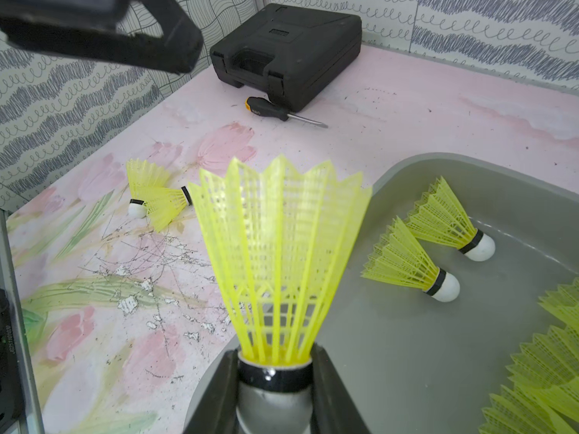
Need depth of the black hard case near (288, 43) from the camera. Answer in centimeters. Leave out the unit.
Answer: 44.2
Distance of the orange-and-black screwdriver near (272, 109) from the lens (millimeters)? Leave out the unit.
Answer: 432
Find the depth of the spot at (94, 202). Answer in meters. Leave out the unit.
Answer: 0.424
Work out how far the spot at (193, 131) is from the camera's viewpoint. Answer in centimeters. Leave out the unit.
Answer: 47.4
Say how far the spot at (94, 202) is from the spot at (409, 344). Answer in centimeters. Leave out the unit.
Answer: 50.3
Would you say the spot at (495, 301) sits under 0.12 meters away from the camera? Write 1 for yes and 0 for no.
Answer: 0
